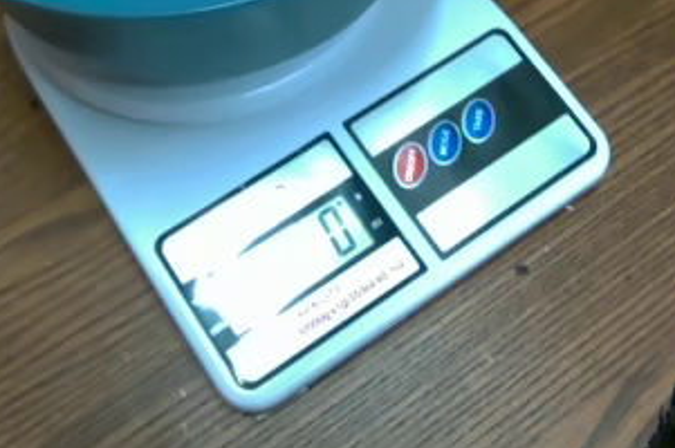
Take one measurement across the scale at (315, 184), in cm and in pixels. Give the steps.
True size ≈ 15.1 cm
Edges: (120, 227), (492, 2)
Size in the image = √((492 - 120)² + (227 - 2)²) = 435 px
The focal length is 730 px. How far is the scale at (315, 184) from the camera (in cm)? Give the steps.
Distance from the camera = focal length · true size / size in the image = 730 · 15.1 / 435 = 25.3 cm
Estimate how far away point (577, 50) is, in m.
0.28
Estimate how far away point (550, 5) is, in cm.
28.6
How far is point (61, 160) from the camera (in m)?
0.27
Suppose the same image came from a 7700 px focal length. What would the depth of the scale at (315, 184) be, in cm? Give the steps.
Distance from the camera = focal length · true size / size in the image = 7700 · 15.1 / 435 = 267.3 cm
